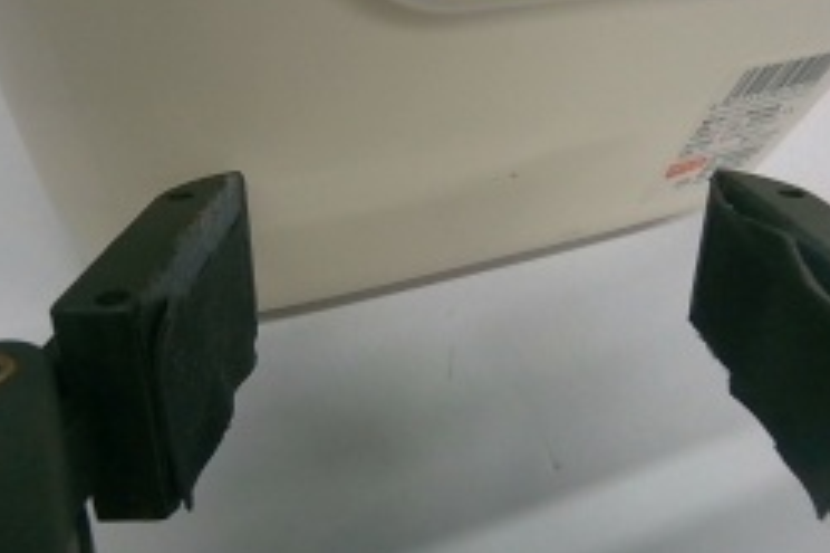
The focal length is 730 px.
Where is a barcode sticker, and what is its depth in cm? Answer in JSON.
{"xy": [748, 122], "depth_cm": 14.3}
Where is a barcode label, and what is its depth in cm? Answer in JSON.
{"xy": [798, 75], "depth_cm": 13.5}
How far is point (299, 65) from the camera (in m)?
0.089
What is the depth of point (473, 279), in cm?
16.8
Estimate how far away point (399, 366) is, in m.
0.152
